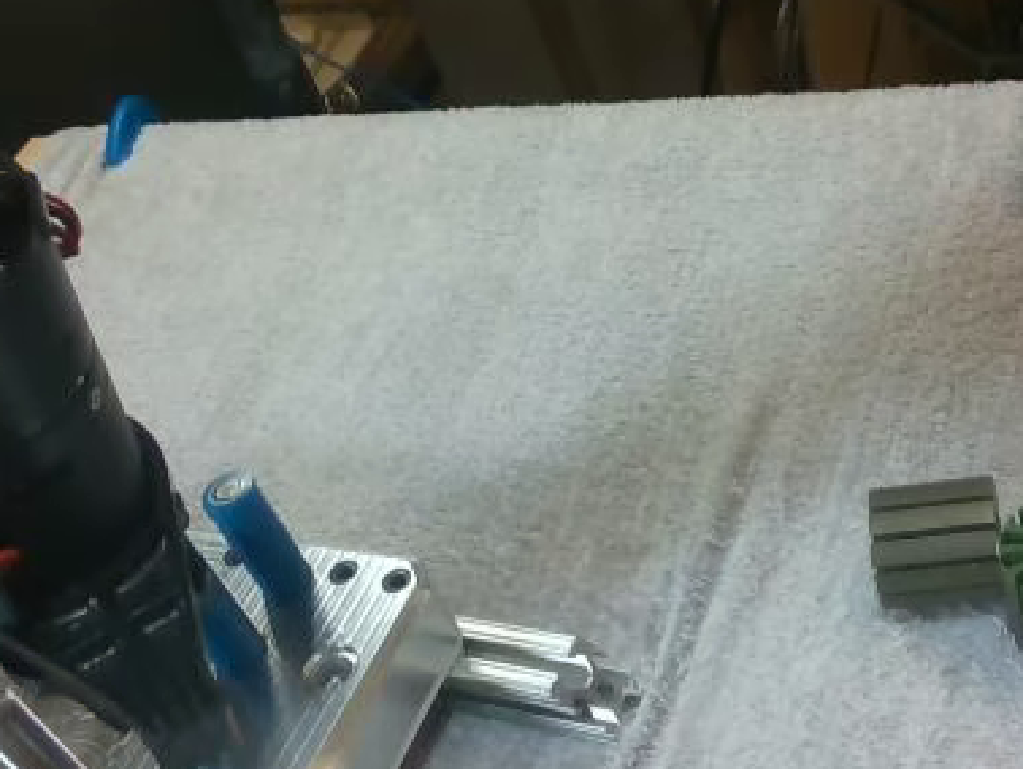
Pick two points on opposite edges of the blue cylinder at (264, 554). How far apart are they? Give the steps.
Actual size ≈ 6.3 cm
Edge pixels: (222, 473), (312, 643)
Size in pixels = √((312 − 222)² + (643 − 473)²) = 192 px
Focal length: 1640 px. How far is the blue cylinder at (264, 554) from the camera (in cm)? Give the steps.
Depth = focal length × actual size / size in pixels = 1640 × 6.3 / 192 = 53.8 cm
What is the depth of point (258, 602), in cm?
55.7
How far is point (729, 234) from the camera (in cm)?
71.4
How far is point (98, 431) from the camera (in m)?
0.394
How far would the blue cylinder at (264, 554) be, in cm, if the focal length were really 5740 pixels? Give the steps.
Depth = focal length × actual size / size in pixels = 5740 × 6.3 / 192 = 188.3 cm
